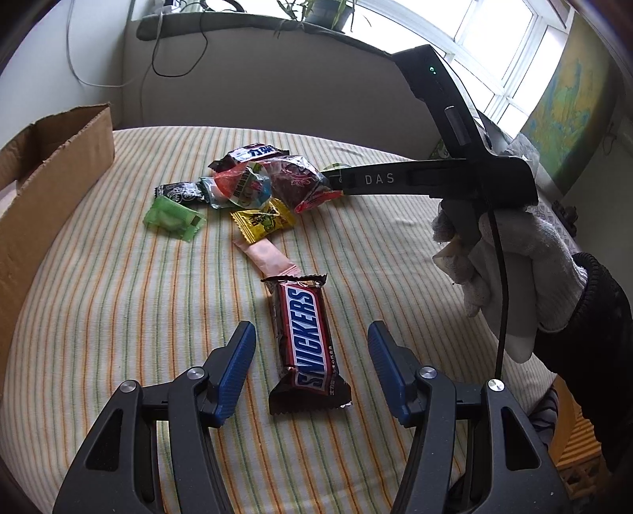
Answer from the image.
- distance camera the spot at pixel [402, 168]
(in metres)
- around 0.122 metres
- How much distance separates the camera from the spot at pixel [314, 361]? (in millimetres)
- around 107 millimetres
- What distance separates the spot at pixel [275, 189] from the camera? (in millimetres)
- around 194 millimetres
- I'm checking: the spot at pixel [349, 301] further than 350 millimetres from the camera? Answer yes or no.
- no
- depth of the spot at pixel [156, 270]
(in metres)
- around 0.130 metres
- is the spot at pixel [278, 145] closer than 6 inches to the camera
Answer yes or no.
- no
